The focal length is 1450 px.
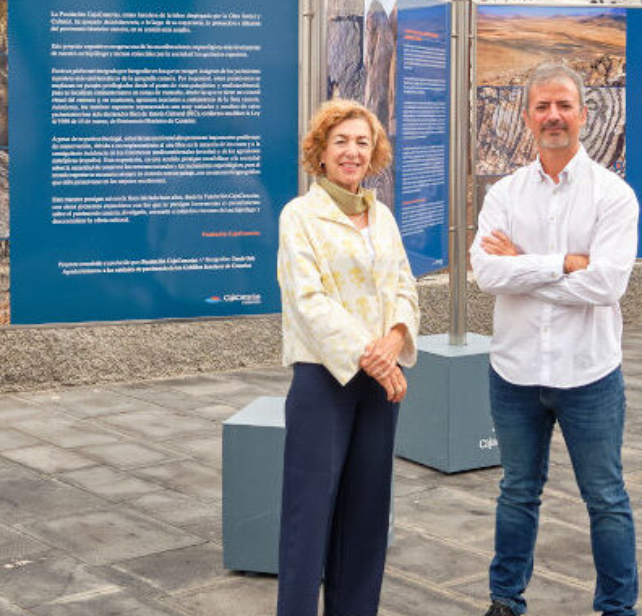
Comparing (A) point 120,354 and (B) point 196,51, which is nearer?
(B) point 196,51

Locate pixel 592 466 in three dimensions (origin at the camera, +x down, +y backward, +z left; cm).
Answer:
(41, -384, -71)

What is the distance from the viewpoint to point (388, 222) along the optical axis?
382 cm

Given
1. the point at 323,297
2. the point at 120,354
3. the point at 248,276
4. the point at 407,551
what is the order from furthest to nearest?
the point at 120,354 > the point at 248,276 > the point at 407,551 > the point at 323,297

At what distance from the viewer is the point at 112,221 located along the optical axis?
5707 millimetres

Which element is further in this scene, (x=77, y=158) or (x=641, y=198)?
(x=641, y=198)

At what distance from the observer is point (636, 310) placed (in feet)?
35.2

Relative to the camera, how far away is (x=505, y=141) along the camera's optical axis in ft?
26.7

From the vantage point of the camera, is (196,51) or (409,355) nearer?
(409,355)

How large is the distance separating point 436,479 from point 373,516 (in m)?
2.25

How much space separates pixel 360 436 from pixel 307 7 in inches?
103

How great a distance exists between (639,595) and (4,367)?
416 cm

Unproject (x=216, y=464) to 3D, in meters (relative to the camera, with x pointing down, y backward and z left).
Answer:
(0.67, -6.26, 0.45)

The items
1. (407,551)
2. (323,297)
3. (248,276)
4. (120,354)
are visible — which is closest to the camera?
(323,297)

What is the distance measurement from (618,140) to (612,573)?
520 cm

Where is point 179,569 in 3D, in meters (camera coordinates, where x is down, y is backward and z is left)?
(0.86, -4.75, 0.46)

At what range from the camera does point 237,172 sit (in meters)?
5.94

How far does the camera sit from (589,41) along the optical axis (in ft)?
27.8

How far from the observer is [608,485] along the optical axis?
3.85 meters

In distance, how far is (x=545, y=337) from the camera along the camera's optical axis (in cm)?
383

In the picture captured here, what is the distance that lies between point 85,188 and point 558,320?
2.48m

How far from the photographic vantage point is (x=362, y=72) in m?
5.95

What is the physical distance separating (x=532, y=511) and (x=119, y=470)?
2.54 m
